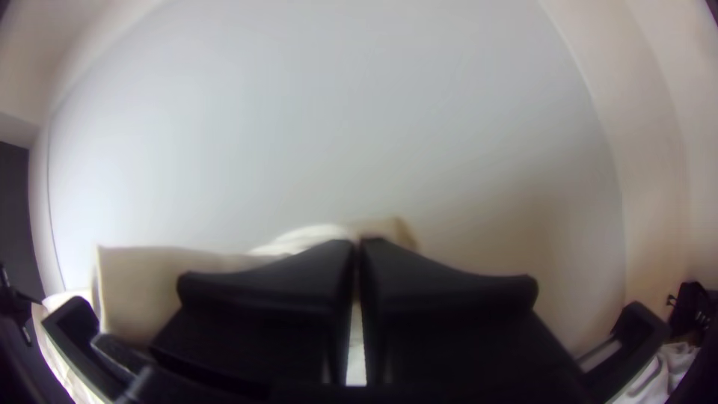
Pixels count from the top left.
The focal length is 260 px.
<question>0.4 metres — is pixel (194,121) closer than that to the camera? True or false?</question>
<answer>true</answer>
